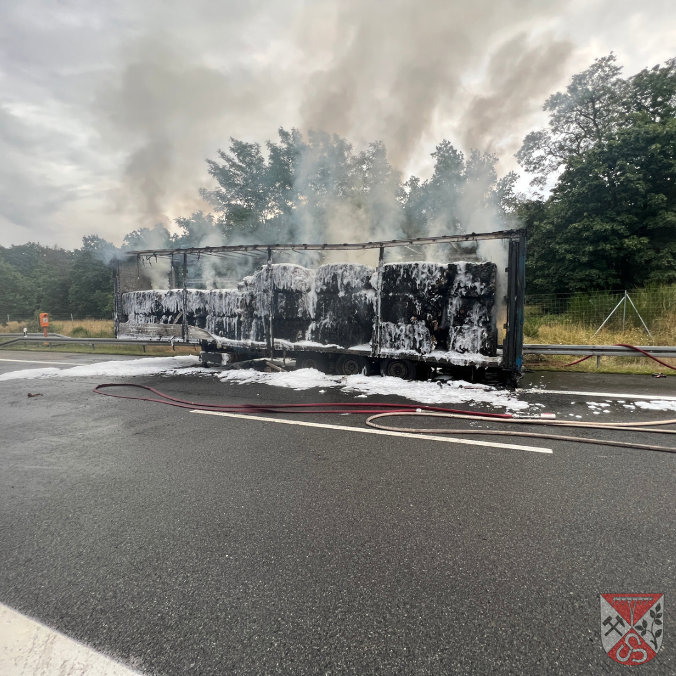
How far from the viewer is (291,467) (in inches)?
132

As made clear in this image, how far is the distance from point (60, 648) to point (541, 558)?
97.3 inches

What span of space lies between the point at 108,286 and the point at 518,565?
47.2m

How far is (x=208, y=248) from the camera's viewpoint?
9227 mm

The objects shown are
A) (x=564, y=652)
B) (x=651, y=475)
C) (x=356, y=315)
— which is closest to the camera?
(x=564, y=652)

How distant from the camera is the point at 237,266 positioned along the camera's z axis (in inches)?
406

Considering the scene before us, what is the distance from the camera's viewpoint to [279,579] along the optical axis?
6.41ft

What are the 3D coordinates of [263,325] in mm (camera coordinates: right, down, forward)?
(-1827, -298, 8711)

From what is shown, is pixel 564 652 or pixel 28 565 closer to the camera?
pixel 564 652

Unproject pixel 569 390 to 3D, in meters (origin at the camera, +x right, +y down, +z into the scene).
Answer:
(4.05, 0.93, 6.24)

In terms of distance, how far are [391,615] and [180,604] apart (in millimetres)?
1056

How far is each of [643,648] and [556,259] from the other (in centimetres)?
1943

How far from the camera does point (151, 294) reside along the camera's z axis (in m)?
9.90

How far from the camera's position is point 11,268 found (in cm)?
4638

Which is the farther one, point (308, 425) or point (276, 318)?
point (276, 318)

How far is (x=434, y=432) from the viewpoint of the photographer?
4238mm

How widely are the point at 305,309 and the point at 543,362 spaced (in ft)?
20.4

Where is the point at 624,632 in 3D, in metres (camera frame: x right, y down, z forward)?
(1.31, 1.34, 1.63)

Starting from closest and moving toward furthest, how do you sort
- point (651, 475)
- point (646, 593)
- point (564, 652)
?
point (564, 652) → point (646, 593) → point (651, 475)

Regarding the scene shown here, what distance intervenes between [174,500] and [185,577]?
94 centimetres

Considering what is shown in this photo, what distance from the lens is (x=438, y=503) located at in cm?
268

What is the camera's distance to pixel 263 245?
8.53 meters

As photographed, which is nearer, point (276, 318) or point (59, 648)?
point (59, 648)
